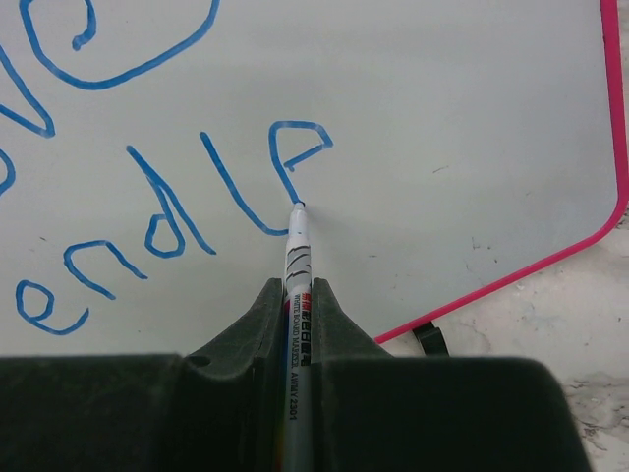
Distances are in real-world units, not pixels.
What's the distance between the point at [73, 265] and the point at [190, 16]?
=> Best guess: 12.9cm.
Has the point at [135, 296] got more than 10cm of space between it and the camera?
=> yep
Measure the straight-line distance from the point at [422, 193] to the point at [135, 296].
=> Around 15.7cm.
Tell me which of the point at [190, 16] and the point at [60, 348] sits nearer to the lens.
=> The point at [190, 16] is closer to the camera.
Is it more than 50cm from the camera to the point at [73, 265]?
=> nope
